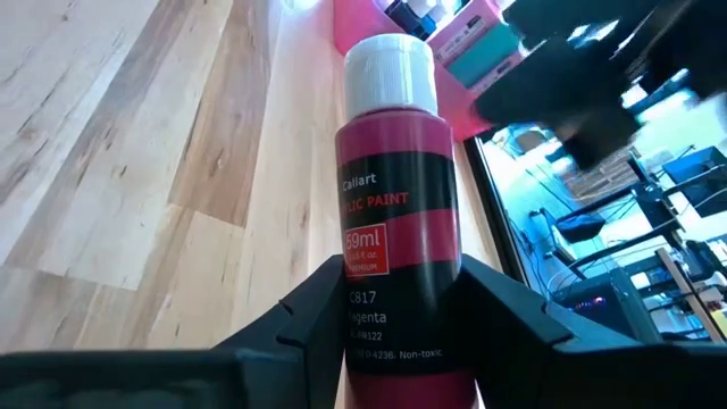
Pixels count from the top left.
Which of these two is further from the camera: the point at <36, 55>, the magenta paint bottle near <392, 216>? The point at <36, 55>.
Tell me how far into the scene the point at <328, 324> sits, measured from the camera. ~8 cm.
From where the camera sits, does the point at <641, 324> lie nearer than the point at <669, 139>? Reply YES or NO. YES.
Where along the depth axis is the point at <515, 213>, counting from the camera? ~310 cm.
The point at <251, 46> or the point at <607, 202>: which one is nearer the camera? The point at <251, 46>.
